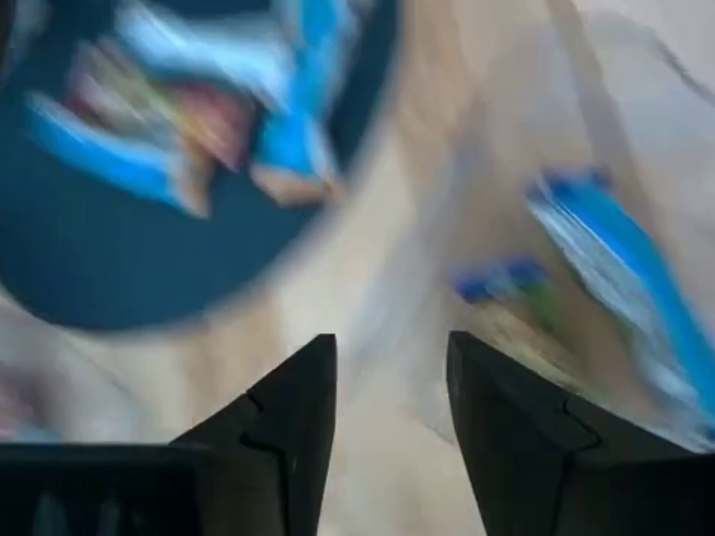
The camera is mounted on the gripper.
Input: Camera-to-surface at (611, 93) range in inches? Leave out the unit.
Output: 9.2
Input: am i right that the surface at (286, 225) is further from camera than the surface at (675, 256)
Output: Yes
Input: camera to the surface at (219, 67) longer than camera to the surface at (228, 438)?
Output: Yes
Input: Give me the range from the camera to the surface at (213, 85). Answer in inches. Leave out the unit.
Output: 10.9
